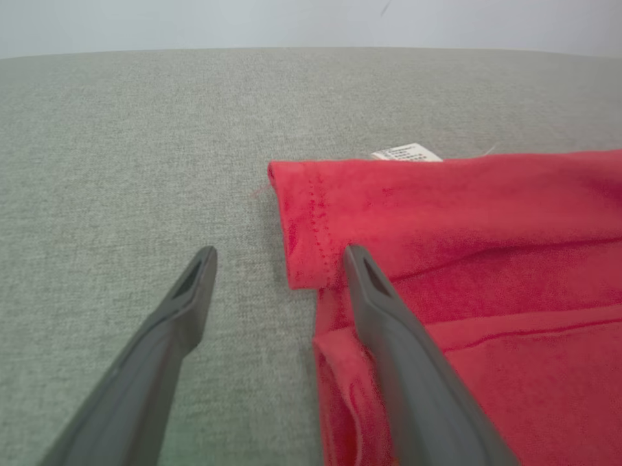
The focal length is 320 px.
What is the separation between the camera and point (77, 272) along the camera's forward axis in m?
0.112

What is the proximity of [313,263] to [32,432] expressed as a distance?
103 mm

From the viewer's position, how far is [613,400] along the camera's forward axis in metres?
0.099

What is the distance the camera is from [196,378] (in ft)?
0.317

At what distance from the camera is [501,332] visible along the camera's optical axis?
0.346 ft

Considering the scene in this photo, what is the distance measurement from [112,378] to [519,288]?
136mm

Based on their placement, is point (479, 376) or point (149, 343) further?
point (479, 376)

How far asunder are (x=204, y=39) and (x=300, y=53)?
0.241 meters

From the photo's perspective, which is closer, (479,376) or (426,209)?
(479,376)

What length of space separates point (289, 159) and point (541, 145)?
0.155m

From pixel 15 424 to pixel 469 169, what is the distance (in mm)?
185

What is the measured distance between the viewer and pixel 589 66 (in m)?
0.334

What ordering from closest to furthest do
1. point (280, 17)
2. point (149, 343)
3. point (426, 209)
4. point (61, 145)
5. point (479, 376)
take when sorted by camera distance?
1. point (149, 343)
2. point (479, 376)
3. point (426, 209)
4. point (61, 145)
5. point (280, 17)

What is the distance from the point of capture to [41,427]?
3.23 inches

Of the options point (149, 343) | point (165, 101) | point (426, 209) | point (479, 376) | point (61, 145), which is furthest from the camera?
point (165, 101)

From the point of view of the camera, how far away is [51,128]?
16.8 centimetres

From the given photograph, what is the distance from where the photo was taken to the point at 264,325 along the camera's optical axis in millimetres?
110

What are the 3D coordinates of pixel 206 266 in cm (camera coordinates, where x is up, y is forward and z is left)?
(-1.0, 9.2, 3.2)

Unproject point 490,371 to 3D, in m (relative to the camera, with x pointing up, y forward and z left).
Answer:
(-0.042, 0.098, -0.055)

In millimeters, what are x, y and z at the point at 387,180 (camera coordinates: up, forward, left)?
(20, 123, -28)

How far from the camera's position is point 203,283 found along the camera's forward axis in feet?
0.285

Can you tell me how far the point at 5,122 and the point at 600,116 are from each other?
40.5 centimetres

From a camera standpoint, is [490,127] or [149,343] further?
[490,127]
